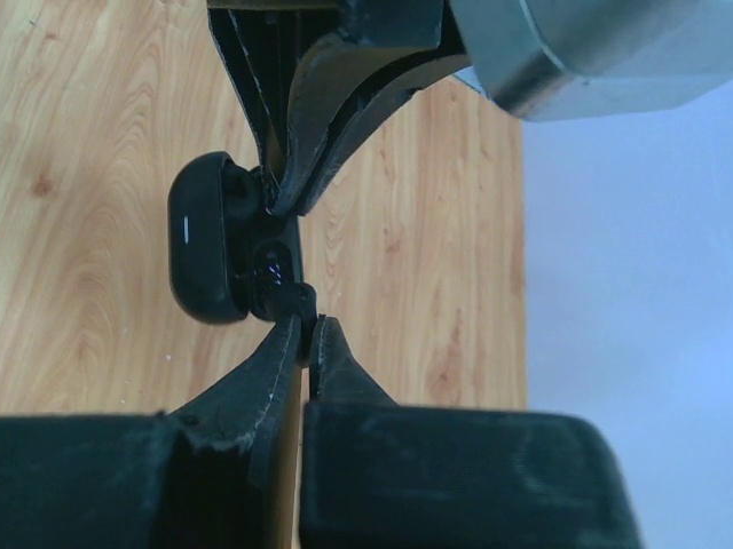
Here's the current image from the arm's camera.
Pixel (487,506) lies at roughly 1.2 inches from the camera.
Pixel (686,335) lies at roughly 21.4 inches from the camera.
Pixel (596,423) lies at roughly 23.1 inches from the camera.
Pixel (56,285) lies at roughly 13.5 inches from the camera.
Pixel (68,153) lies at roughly 14.4 inches from the camera.
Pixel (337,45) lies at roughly 3.7 inches from the camera.
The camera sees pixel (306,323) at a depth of 5.4 inches.
